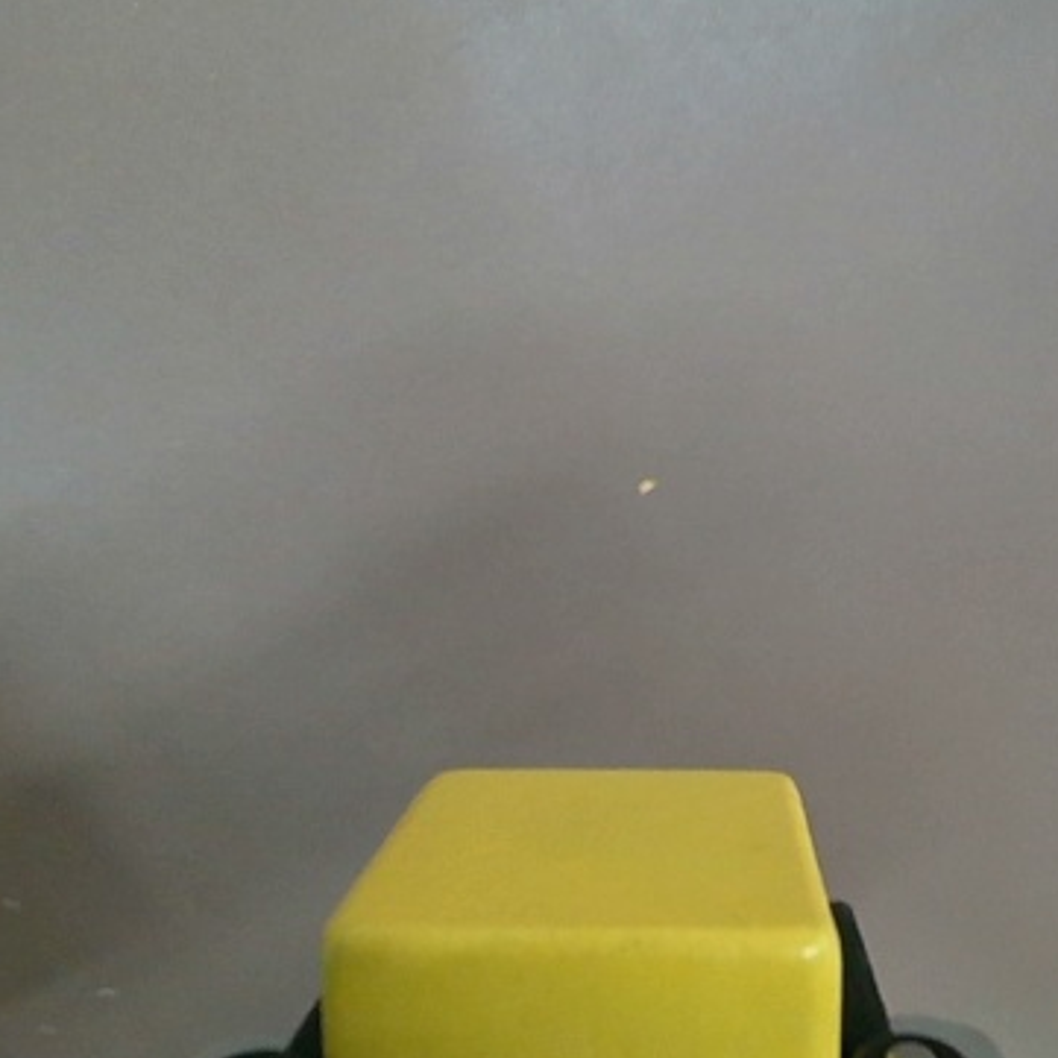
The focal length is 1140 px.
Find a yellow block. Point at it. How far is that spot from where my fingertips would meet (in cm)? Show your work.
Where the fingertips would meet: at (609, 959), depth ≈ 16.4 cm
Yellow block: at (581, 965), depth ≈ 10.4 cm
Ahead = object depth − fingertip depth = 10.4 − 16.4 = -6.0 cm
Right of the fingertips ≈ 0.1 cm
Down from the fingertips ≈ -2.1 cm
Straight-line distance = √(ahead² + right² + down²) = √((-6.0)² + 0.1² + (-2.1)²) = 6.4 cm
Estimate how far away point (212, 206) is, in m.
0.387
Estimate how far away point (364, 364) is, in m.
0.407
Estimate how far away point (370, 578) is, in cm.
43.1
